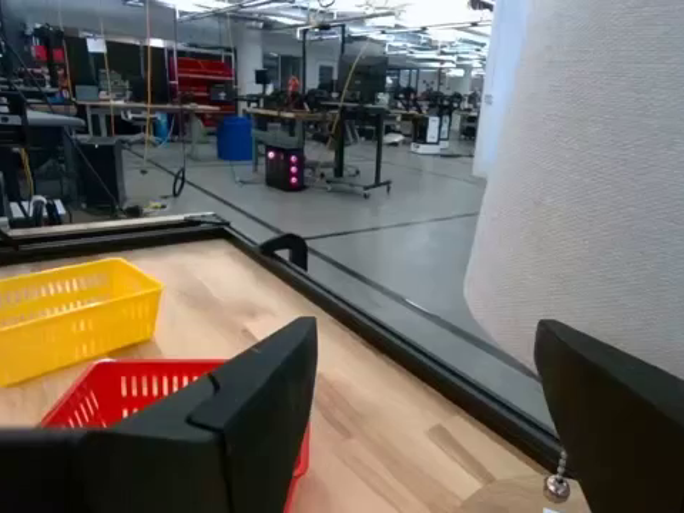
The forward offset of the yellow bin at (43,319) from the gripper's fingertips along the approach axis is 23.8 centimeters.
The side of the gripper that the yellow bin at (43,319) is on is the left.
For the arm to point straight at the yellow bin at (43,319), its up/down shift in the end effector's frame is 12.4 centimeters down.
